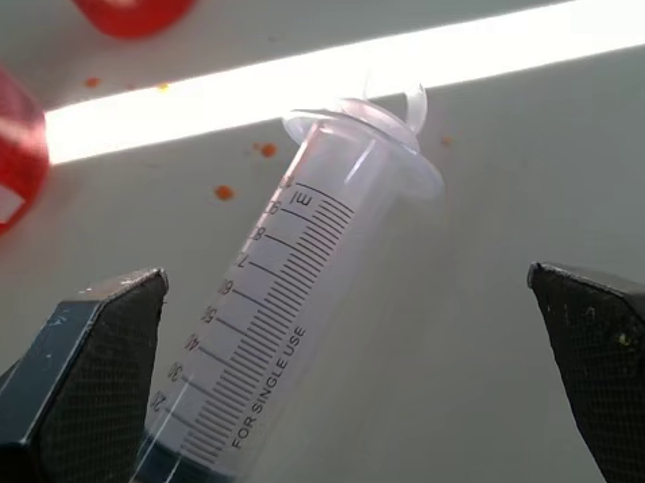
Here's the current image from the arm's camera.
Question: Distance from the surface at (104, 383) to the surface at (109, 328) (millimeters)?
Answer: 8 millimeters

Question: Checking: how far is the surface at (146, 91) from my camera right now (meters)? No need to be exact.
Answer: 0.24 meters

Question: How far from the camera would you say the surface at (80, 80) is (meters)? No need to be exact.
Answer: 0.26 meters

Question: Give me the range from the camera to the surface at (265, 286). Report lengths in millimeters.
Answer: 144 millimeters

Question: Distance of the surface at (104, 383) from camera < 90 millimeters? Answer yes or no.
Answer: Yes

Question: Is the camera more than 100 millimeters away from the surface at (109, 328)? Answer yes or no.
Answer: No

